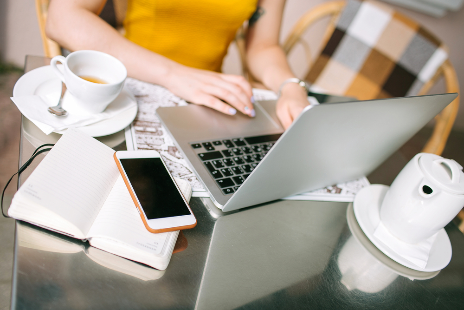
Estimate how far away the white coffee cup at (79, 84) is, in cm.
47.1
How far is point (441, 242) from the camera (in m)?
0.487
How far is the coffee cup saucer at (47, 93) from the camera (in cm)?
49.4
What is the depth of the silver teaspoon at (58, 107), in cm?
45.6
